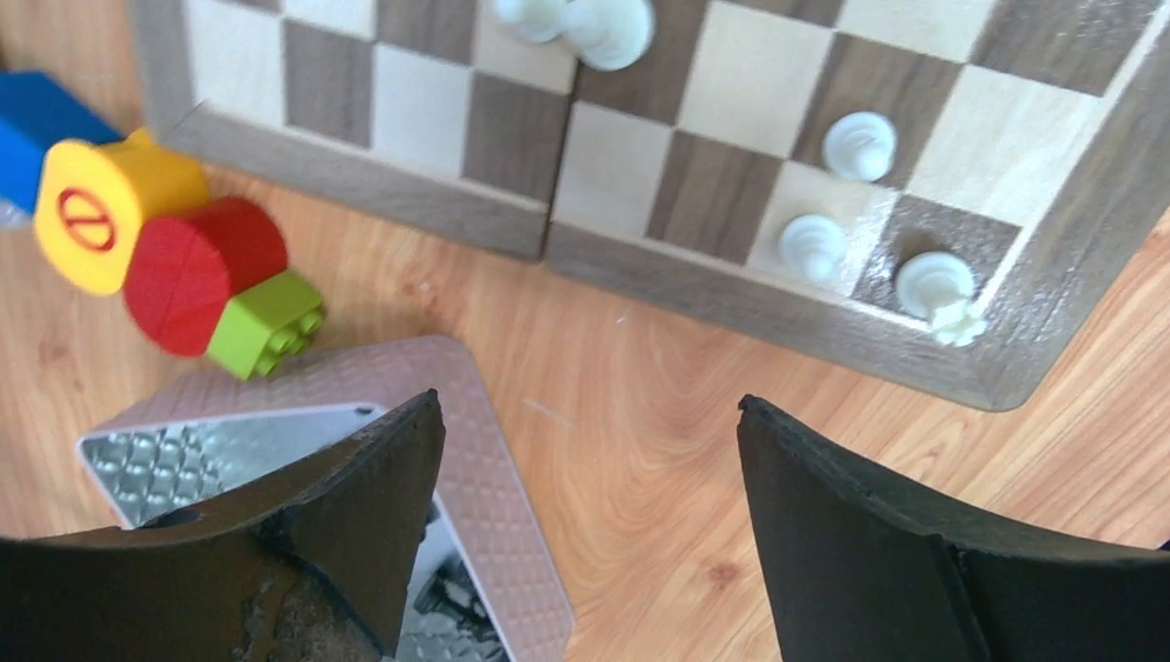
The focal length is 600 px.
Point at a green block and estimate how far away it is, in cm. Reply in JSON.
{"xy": [273, 316], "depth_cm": 22.2}
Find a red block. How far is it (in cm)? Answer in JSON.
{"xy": [209, 251], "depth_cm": 20.6}
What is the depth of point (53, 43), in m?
0.221
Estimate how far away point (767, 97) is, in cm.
14.7
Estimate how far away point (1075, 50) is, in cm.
12.8
